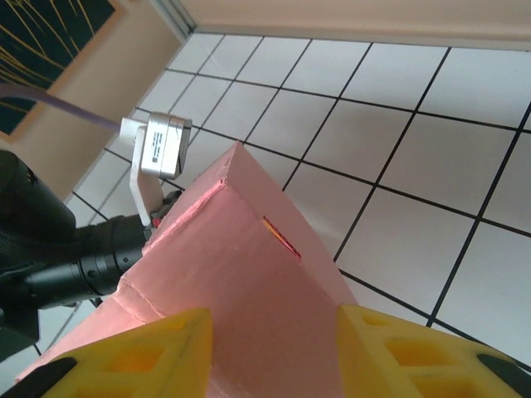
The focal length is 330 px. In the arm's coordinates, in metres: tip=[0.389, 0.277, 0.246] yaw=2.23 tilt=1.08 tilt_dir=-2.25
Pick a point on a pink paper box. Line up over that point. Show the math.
Pink paper box: pixel (271, 286)
Where the gripper would land: (295, 334)
Error right in the picture: about -0.003 m
Error up in the picture: about 0.014 m
Picture right, in the arm's axes = (cos(yaw), sin(yaw)) = (cos(2.23), sin(2.23)) = (-0.612, 0.790)
Picture up, in the arm's axes = (-sin(yaw), cos(yaw)) = (-0.790, -0.612)
Move = error right * picture right + error up * picture up = -0.003 * (-0.612, 0.790) + 0.014 * (-0.790, -0.612) = (-0.009, -0.011) m
New position = tip + move = (0.389, 0.277) + (-0.009, -0.011) = (0.380, 0.266) m
Length of the move = sqrt((-0.009)^2 + (-0.011)^2) = 0.014 m
Lined up before the move (within 0.02 m)? 0.014 < 0.02, so yes
